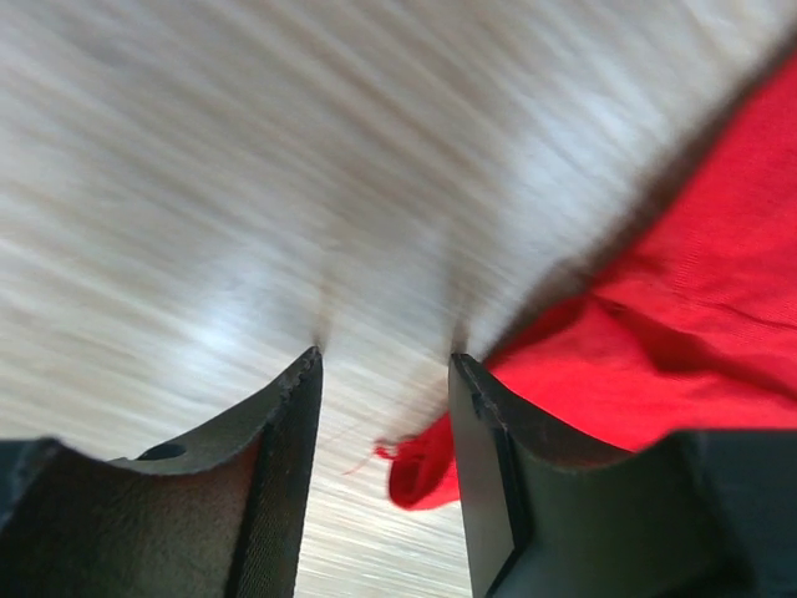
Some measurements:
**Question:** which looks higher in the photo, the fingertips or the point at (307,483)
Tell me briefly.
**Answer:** The fingertips are higher in the photo.

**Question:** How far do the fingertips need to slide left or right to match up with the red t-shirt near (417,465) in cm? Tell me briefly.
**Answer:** Should be 1.0 cm right.

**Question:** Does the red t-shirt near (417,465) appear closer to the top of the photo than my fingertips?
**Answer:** No.

